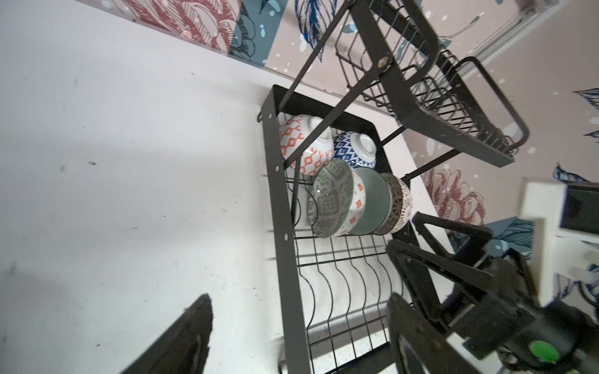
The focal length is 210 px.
Moving forward 100 mm along where it's aimed, does the hand stay short of the dish rack at 340,278? Return a boolean.
Answer: True
What left-right shift would put the TCP in line with the dish rack at 340,278 (mm)? No need to be exact. Positive means right.
Answer: +72
